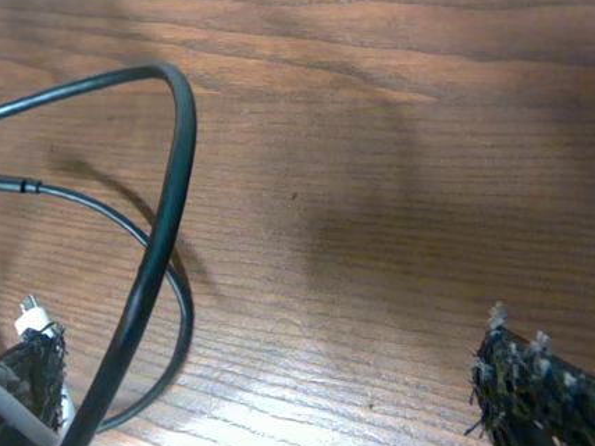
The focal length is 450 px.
Does the spot at <399, 11> or the spot at <228, 436> sit farther from the camera? I think the spot at <399, 11>.
More than 0.4 m between the camera and the spot at <335, 64>? no
Please give distance of the spot at <152, 141> from the spot at <453, 103>. Answer in m. A rough figure will do. They're about 0.14 m apart.
What distance separates the spot at <142, 124> from the camera? Answer in m. A rough figure will do. Maybe 0.23 m.
What is the depth value of the spot at <152, 141>? Answer in m. A rough figure will do. Roughly 0.22 m.
How far apart are the spot at <335, 64> and the spot at <535, 28> in real space, point to point? Answer in m. A rough figure will do. Roughly 0.09 m in a straight line.
distance from camera to the spot at <453, 103>? Answer in m. A rough figure will do. Roughly 0.20 m from the viewpoint.
